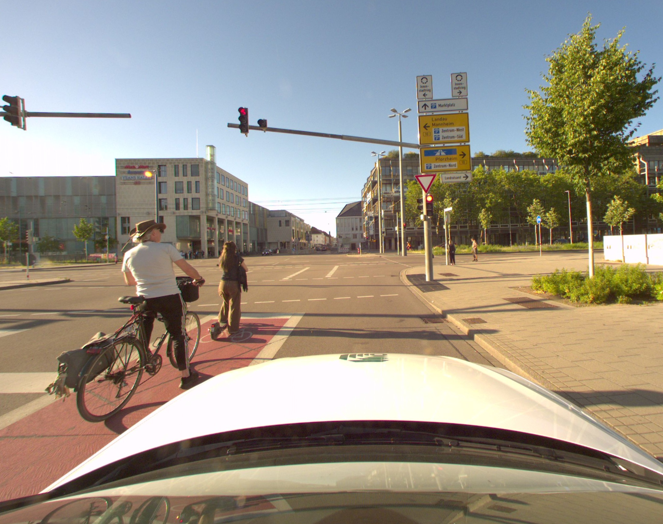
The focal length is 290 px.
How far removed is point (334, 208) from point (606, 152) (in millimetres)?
28840

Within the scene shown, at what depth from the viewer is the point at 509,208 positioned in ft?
212

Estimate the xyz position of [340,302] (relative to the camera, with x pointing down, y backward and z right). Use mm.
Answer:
(1038, -7685, 281)

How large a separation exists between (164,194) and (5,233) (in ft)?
79.7

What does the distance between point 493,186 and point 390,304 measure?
62.6 meters

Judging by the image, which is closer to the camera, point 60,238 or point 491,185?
point 491,185

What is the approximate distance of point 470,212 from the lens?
63.9 metres

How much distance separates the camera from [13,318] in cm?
716

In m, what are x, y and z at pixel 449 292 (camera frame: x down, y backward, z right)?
(0.88, -8.19, 3.41)

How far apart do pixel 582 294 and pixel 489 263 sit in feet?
39.5

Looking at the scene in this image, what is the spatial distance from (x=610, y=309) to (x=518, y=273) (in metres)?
6.78

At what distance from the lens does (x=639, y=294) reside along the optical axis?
593 cm

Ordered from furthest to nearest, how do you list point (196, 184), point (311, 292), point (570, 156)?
point (196, 184)
point (311, 292)
point (570, 156)

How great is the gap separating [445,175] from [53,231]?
81.1m

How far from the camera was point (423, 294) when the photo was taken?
8429 millimetres

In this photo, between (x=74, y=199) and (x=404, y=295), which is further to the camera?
(x=74, y=199)

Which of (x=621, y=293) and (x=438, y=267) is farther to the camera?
(x=438, y=267)

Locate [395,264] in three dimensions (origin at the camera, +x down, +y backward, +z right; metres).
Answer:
(0.19, -19.36, 4.39)

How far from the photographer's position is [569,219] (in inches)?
2212

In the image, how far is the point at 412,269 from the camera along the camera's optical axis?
625 inches

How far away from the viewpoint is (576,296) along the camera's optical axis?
6.01m

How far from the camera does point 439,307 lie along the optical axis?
6.51m

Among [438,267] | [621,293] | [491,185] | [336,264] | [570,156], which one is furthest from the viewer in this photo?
[491,185]
